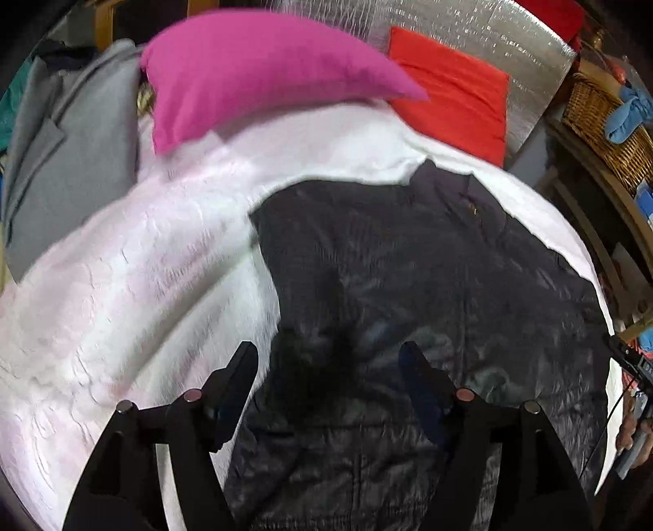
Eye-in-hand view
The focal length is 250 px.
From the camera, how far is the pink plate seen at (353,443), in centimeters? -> No pink plate in view, so I can't say.
Is a dark jacket in the frame? -> yes
Can you estimate how far pixel (226,276) is from pixel (344,197), in centimeters? -> approximately 12.6cm
